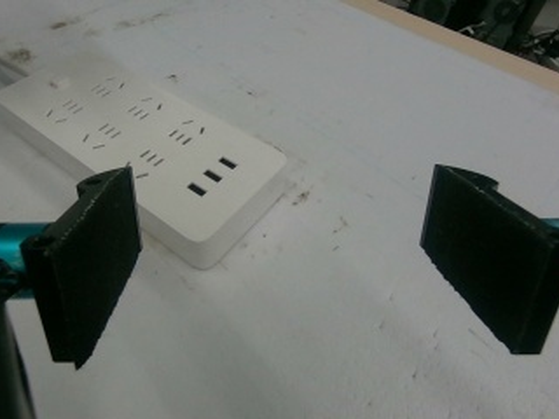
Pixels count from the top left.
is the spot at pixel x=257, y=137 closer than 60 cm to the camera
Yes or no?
Yes

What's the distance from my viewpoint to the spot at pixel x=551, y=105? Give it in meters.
Approximately 0.345 m

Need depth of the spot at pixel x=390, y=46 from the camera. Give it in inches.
Approximately 15.7 in

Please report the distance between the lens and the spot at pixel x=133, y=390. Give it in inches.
Approximately 7.0 in

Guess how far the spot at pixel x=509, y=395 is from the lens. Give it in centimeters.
Approximately 19.2 cm

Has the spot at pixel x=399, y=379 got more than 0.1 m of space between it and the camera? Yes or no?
Yes

